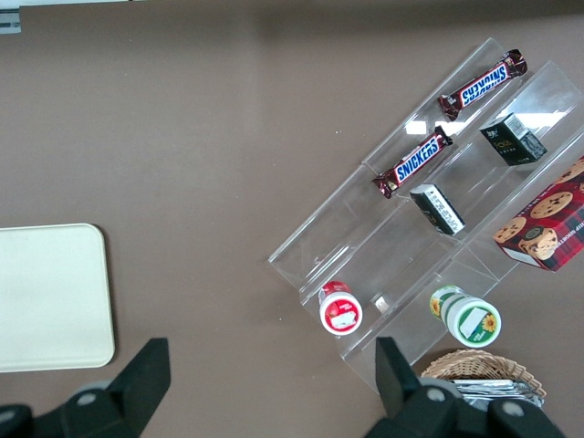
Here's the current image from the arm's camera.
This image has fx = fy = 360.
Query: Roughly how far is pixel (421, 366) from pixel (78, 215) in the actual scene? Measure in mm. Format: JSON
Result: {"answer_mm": 648}
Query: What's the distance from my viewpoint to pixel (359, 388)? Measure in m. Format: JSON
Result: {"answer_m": 0.641}
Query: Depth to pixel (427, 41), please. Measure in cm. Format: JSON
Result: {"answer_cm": 59.3}
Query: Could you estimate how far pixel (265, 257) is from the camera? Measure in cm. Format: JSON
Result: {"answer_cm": 61.4}
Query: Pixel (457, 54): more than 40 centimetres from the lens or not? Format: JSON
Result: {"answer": true}
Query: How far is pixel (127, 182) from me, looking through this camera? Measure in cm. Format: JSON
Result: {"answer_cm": 60.0}
